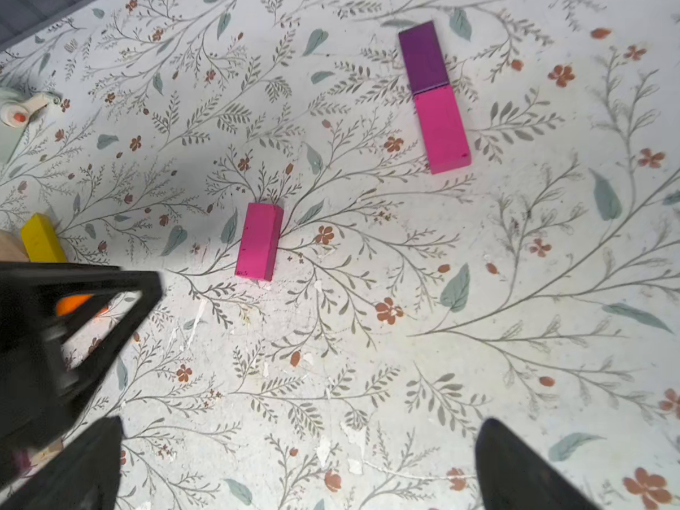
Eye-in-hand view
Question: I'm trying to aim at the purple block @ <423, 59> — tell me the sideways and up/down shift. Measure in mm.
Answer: 98 to the right, 61 up

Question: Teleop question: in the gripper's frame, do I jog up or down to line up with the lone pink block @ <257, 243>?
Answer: down

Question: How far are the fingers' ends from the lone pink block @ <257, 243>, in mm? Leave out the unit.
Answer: 231

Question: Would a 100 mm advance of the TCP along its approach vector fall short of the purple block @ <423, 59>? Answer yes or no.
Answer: Yes.

